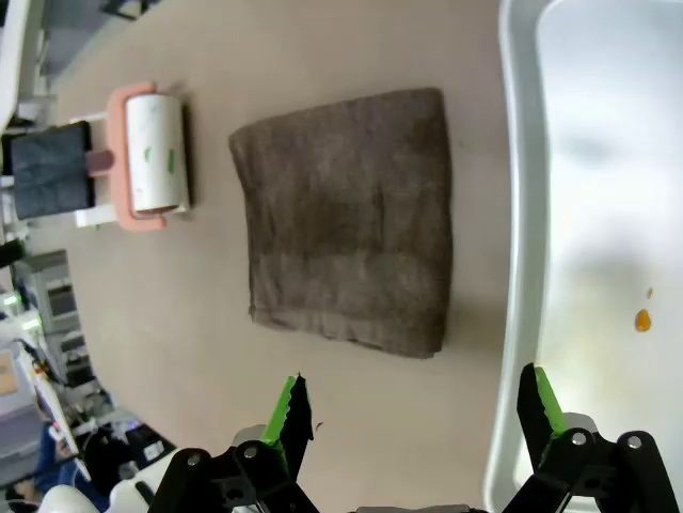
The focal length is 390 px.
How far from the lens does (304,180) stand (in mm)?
259

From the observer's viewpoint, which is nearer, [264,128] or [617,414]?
[617,414]

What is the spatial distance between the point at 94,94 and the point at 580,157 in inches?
22.98

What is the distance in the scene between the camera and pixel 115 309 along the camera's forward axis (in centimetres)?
51.8

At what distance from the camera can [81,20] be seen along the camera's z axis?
6.883 ft

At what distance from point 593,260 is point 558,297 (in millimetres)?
28

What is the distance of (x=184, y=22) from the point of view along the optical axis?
0.311m

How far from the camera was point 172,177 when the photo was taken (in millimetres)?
313

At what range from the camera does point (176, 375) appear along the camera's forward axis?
44.4 cm

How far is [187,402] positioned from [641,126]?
0.514 meters

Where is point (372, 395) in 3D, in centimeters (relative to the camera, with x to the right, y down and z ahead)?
(2.7, 9.3, 27.3)

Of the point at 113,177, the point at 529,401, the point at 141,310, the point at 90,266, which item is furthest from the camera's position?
the point at 90,266

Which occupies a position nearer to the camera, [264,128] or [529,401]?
[529,401]

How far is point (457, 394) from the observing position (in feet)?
0.766

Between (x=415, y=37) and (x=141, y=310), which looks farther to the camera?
(x=141, y=310)

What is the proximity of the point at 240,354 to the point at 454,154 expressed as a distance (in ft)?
0.847

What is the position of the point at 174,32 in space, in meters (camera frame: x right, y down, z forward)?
(-0.164, -0.239, 0.322)

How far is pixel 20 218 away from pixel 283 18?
0.283 metres

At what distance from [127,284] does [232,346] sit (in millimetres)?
218

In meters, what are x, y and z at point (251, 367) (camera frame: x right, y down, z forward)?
(-0.078, 0.091, 0.347)

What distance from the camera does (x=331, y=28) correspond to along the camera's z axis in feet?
0.752

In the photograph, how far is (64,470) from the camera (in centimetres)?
163.4

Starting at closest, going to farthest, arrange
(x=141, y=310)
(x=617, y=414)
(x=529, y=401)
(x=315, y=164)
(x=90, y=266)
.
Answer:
1. (x=529, y=401)
2. (x=617, y=414)
3. (x=315, y=164)
4. (x=141, y=310)
5. (x=90, y=266)
